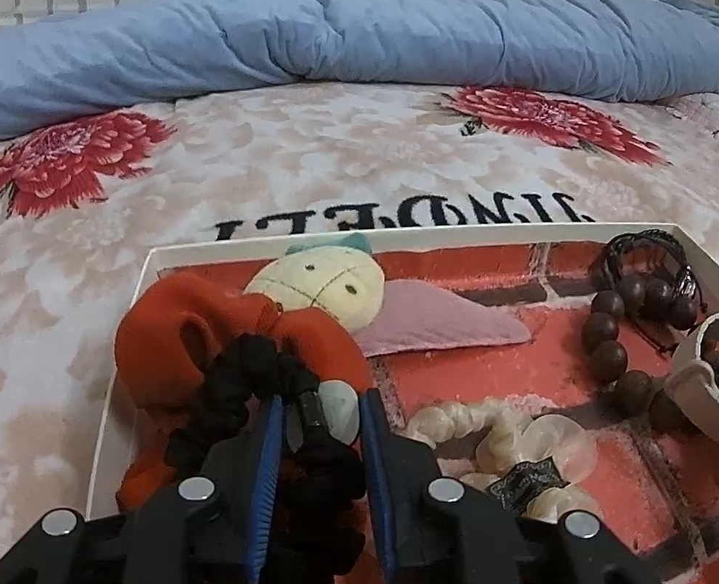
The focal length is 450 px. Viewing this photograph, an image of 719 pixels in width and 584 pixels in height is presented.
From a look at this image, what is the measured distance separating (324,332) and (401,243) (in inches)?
3.78

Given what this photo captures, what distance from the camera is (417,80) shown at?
57.0 cm

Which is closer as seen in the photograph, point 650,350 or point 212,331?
point 212,331

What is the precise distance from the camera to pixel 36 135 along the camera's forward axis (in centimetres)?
44.2

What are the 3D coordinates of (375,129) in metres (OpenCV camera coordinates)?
(0.018, -0.158, 0.422)

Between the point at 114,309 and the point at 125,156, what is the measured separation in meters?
0.24

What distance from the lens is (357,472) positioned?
103 millimetres

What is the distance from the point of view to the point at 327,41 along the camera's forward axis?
0.52 metres

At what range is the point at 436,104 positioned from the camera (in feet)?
1.67

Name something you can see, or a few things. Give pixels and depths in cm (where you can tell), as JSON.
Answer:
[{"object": "black scrunchie", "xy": [246, 383], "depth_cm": 11.4}, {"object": "white tray", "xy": [121, 383]}, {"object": "cream plush clip", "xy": [320, 287], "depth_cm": 16.6}, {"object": "orange scrunchie", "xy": [174, 340], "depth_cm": 11.7}]

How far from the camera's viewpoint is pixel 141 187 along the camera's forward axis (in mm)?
322

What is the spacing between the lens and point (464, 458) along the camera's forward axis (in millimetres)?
157

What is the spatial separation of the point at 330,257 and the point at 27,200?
30.5cm

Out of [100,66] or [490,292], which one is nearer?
[490,292]

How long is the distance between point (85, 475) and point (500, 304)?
20.8 centimetres

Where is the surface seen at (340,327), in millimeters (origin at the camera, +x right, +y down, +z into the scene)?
(-6, 11, 146)

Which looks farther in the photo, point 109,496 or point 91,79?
point 91,79

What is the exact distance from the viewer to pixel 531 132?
45.0cm
